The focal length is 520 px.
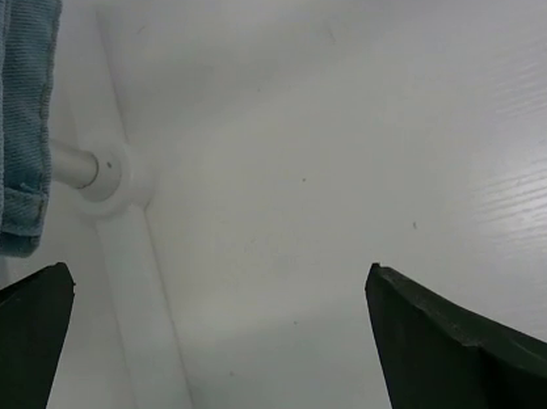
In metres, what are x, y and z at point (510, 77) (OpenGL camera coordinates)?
(0.134, 0.072, -0.299)

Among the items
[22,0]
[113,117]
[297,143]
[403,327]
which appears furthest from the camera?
[113,117]

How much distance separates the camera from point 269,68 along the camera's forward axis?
34.4 cm

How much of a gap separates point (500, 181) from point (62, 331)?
0.809ft

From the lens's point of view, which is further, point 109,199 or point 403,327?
point 109,199

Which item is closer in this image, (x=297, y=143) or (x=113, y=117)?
(x=297, y=143)

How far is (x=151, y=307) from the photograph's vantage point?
0.334 m

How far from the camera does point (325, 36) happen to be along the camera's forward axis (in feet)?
1.100

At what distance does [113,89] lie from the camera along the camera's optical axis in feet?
1.225

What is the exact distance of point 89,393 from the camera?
0.354 metres

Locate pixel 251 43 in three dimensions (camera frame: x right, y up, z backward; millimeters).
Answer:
(-16, 109, -350)

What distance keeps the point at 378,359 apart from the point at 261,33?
8.76 inches

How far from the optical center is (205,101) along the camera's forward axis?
356mm

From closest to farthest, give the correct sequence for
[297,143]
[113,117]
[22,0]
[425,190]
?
[22,0] < [425,190] < [297,143] < [113,117]

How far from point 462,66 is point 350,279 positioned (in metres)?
0.142

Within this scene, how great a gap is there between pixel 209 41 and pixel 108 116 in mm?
89

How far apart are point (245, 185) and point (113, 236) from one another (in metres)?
0.098

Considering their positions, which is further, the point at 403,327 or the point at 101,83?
the point at 101,83

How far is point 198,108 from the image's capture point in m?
0.356

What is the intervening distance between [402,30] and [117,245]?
0.756 feet

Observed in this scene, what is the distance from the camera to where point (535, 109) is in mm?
293

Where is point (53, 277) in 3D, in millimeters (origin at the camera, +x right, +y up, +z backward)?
(-58, -19, -132)

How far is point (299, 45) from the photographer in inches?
13.38
